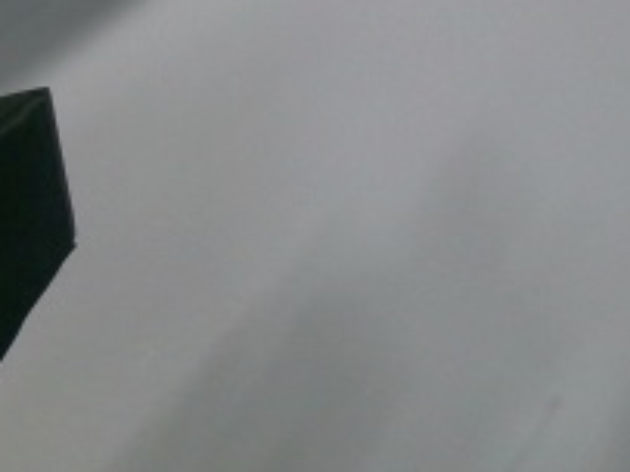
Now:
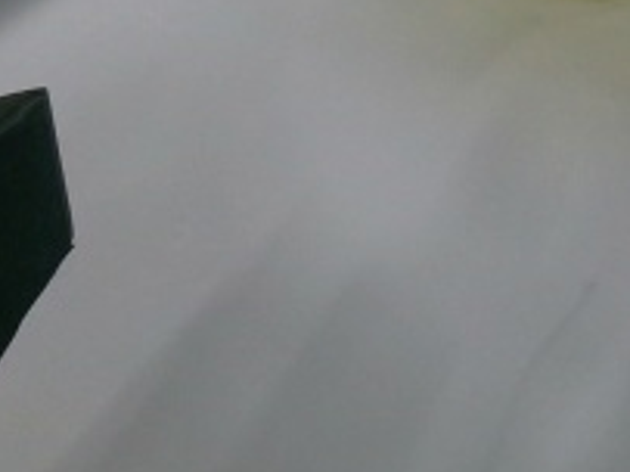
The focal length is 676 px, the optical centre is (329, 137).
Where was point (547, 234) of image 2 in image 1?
[512, 348]
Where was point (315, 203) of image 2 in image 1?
[279, 317]
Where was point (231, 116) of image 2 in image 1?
[196, 224]
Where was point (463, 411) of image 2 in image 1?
out of view
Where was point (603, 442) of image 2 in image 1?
out of view
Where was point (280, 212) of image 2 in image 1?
[244, 328]
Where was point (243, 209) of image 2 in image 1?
[206, 325]
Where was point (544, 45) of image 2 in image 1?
[511, 144]
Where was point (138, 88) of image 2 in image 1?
[103, 194]
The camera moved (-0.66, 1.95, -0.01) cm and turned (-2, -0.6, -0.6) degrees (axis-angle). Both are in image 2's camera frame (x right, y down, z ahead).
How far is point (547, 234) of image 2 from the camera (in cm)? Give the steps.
Same point in image 1: (512, 348)
Lens distortion: small
Corrected for the turn = (512, 348) rotated by (2, 0.6, 0.6) degrees = (516, 325)
Parallax in y = 325 - 234 = 91 px
Pixels from centre = 325 - 137 = 188 px
Depth = (focal length · move down - pixels from centre · move ahead) / parallax = (676 · 1.95 - 188 · (-0.01)) / 91 = (1318.2 - (-1.88)) / 91 = 1320.08 / 91 = 14.5 cm
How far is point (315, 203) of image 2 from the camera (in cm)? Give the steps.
Same point in image 1: (279, 317)
Lens distortion: small
Corrected for the turn = (279, 317) rotated by (2, 0.6, 0.6) degrees = (285, 291)
Parallax in y = 291 - 203 = 88 px
Pixels from centre = 291 - 137 = 154 px
Depth = (focal length · move down - pixels from centre · move ahead) / parallax = (676 · 1.95 - 154 · (-0.01)) / 88 = (1318.2 - (-1.54)) / 88 = 1319.74 / 88 = 15.0 cm
